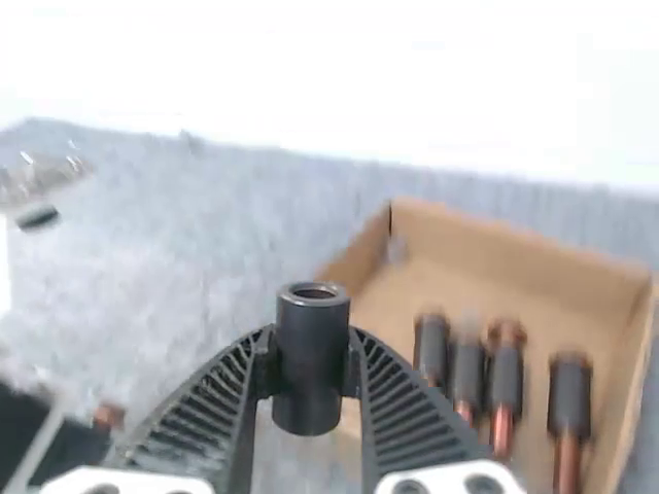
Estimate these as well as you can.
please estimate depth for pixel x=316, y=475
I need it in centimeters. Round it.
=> Around 22 cm.
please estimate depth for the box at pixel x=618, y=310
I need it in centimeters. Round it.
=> Around 26 cm.
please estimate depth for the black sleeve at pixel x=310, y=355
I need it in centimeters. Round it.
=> Around 11 cm.
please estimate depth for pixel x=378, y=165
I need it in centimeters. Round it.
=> Around 46 cm.
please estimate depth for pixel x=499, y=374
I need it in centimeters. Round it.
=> Around 24 cm.
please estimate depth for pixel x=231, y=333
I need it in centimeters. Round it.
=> Around 30 cm.
